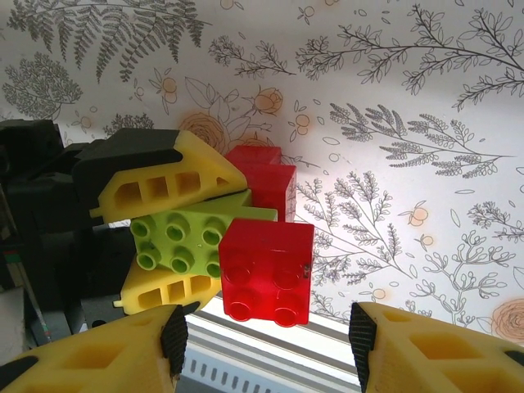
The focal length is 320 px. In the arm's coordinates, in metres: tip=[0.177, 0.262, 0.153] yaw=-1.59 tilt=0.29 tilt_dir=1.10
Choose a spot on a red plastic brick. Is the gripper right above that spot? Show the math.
Red plastic brick: pixel (266, 255)
Spot straight below the gripper: (280, 286)
Gap right in the image ≈ -0.004 m
Gap up in the image ≈ 0.012 m
Image right, in the arm's axes = (cos(yaw), sin(yaw)) = (cos(-1.59), sin(-1.59)) = (-0.019, -1.000)
Image up, in the arm's axes = (-sin(yaw), cos(yaw)) = (1.000, -0.019)
Move = gap right · image right + gap up · image up = -0.004 · (-0.019, -1.000) + 0.012 · (1.000, -0.019) = (0.012, 0.004) m
New position = tip + move = (0.177, 0.262) + (0.012, 0.004) = (0.189, 0.266) m
Length of the move = √(0.012² + 0.004²) = 0.013 m
Lined up (within 0.02 m)? 0.013 < 0.02, so yes
